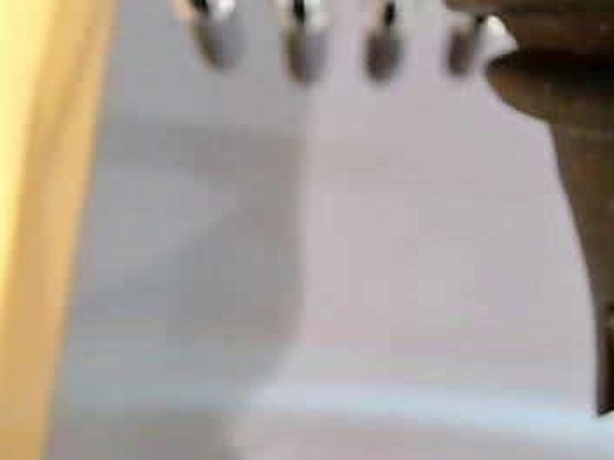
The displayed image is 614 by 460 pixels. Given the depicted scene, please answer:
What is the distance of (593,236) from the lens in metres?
0.09

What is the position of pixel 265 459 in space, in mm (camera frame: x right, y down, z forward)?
(-58, 330, 802)

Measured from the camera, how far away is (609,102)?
0.07 metres

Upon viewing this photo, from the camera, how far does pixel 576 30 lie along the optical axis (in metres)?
0.07

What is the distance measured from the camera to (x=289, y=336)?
80.3 cm

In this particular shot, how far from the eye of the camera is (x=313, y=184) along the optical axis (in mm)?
805

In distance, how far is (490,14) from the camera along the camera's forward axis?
7.8cm

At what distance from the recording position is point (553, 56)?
72 mm

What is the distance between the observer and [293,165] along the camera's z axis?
2.624 ft

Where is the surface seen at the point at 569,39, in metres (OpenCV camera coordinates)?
(0.035, -0.026, 0.068)

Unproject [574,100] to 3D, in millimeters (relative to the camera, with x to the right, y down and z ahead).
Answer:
(36, -17, 69)

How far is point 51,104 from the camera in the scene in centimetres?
36.9
